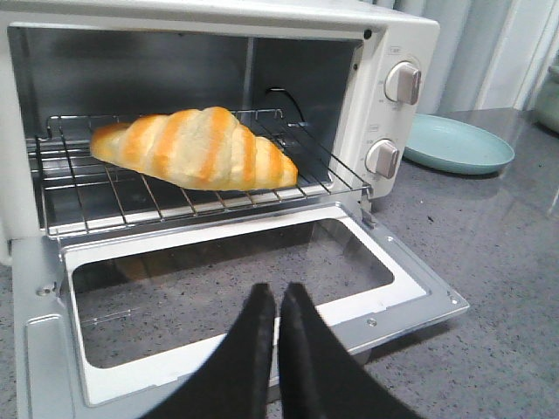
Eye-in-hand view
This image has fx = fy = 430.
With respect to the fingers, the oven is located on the left.
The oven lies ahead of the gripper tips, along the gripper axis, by 21.8 centimeters.
